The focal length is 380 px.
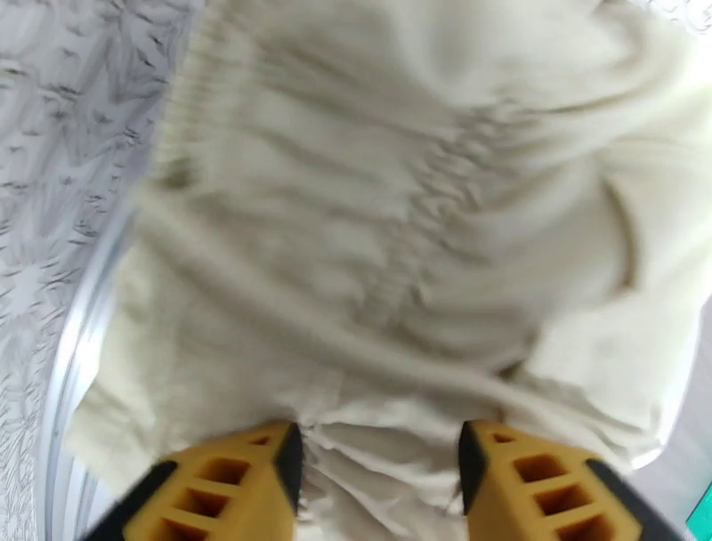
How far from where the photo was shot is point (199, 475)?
0.06m

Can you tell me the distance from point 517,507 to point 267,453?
5.2 cm

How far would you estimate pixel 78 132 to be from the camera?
89 mm

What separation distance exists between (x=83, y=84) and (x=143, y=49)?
29mm

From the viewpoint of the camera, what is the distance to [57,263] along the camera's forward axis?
108mm

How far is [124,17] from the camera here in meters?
0.07

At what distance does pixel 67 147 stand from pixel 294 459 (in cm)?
12.1

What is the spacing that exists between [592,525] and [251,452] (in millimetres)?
71

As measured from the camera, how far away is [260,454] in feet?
0.23

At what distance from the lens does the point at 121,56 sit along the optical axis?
0.283 ft

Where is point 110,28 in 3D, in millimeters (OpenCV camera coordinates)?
(-76, -69, 70)

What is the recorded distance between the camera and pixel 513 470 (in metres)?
0.06

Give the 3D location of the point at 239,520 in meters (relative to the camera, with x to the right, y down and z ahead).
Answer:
(-0.022, 0.043, 0.048)

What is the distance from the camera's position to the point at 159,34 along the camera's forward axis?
0.314ft

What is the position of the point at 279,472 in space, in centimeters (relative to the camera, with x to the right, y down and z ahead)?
(-1.9, 4.5, 7.0)

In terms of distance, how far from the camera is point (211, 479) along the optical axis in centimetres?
6.4

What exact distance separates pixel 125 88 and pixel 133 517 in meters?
0.13
